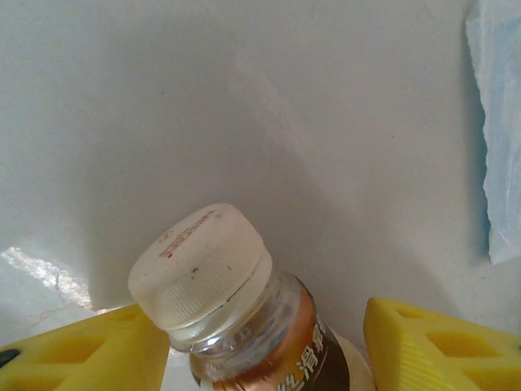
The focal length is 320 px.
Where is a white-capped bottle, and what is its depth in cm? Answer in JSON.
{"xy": [207, 283], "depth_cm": 6.5}
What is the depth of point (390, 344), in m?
0.07
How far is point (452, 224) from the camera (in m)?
0.12
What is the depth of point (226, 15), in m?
0.07
